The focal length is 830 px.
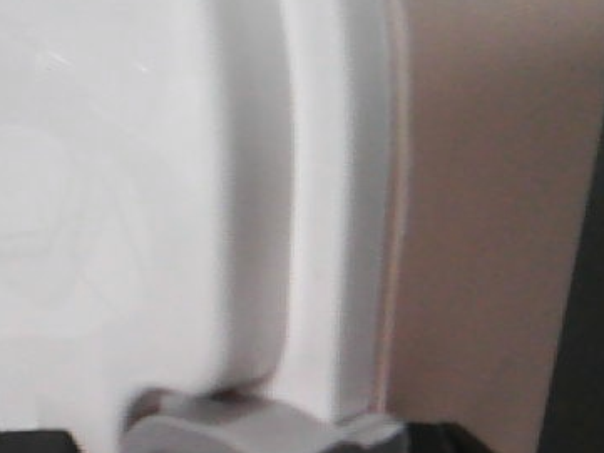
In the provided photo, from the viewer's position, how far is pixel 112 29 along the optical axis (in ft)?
0.274

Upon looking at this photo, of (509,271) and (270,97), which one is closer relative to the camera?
(270,97)

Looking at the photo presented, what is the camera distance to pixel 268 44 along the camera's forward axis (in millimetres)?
78

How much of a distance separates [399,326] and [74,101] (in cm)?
4.4

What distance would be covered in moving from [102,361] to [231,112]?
0.127ft

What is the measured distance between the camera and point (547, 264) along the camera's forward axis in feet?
0.361

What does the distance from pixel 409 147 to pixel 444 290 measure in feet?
0.067

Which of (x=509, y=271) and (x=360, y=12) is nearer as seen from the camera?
(x=360, y=12)

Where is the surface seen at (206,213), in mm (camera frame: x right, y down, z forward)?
(-9, -1, 82)

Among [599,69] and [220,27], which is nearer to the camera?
[220,27]

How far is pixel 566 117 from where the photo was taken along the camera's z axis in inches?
3.88

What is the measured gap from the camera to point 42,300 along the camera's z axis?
105 millimetres

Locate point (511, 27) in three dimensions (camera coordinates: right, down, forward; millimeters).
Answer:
(21, -20, 88)

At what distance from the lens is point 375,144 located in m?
0.080

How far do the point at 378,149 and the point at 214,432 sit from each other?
0.108 feet

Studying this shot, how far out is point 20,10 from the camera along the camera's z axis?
91 mm

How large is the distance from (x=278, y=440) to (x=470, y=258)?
0.031m

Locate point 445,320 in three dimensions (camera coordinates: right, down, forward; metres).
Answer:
(0.016, 0.011, 0.098)

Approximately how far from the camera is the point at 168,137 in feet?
0.271

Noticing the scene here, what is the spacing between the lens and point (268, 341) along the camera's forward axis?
88 millimetres
